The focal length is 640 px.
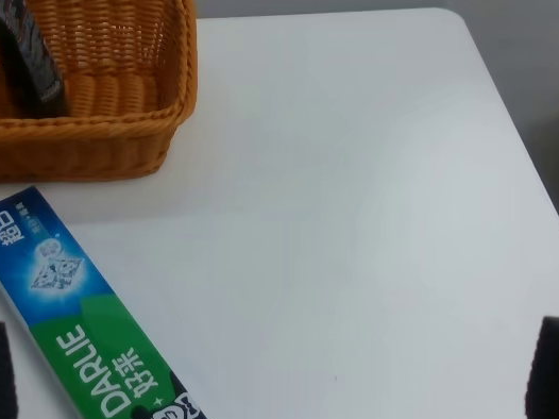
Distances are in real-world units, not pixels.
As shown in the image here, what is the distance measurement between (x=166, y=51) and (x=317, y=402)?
335 millimetres

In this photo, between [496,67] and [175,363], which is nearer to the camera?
[175,363]

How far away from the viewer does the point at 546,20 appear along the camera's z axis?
0.809 metres

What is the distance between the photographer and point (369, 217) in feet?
1.718

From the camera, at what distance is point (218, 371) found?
17.01 inches

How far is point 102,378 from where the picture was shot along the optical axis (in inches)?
15.09

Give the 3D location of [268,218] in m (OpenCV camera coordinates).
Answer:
(-0.009, 0.007, 0.520)

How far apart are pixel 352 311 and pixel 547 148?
0.686 m

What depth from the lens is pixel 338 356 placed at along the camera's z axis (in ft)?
1.452

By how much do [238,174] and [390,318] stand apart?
180mm

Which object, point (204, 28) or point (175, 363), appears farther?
point (204, 28)

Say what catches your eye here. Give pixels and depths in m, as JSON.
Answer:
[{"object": "woven orange wicker basket", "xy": [80, 145], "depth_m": 0.480}, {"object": "black flat packet", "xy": [27, 50], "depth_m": 0.490}]

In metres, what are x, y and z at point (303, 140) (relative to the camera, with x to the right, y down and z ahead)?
(0.022, -0.062, 0.579)

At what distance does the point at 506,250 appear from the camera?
0.506 meters

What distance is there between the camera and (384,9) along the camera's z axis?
2.468 ft

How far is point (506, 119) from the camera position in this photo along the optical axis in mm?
604

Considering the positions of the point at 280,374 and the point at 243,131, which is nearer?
the point at 280,374

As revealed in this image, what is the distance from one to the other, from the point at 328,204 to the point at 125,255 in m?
0.169
